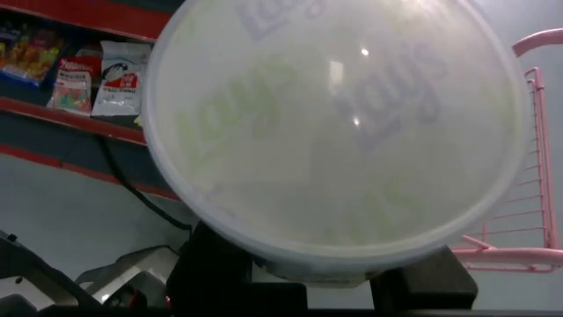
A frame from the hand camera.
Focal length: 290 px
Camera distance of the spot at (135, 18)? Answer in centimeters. 39.2 centimeters
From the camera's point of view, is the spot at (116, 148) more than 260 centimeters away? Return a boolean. false
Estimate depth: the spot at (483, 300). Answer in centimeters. 112.0 centimeters
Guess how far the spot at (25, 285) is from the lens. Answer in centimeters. 36.0 centimeters
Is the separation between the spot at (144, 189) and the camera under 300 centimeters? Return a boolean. true
